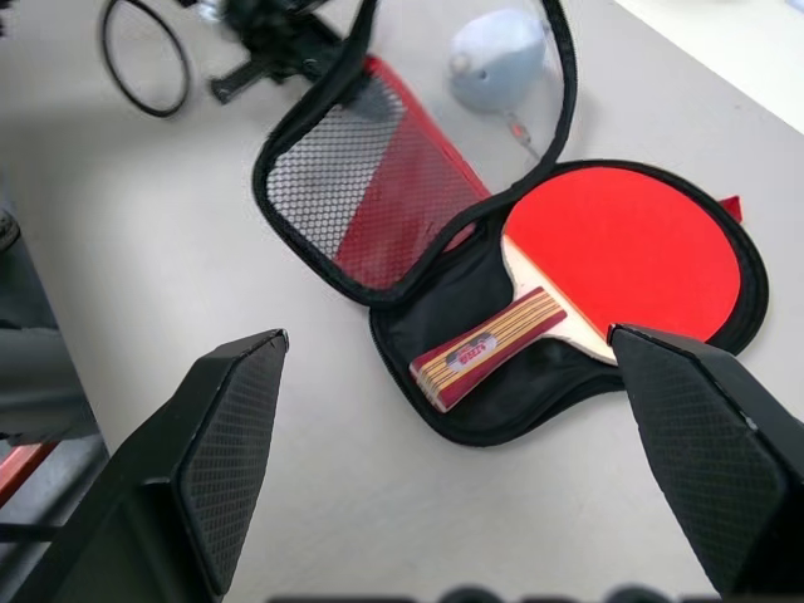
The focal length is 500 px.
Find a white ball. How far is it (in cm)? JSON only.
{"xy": [503, 64], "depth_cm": 36.5}
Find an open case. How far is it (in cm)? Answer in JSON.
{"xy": [478, 401], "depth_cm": 27.8}
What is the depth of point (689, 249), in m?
0.335
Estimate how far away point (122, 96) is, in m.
0.363
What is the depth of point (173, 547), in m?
0.062
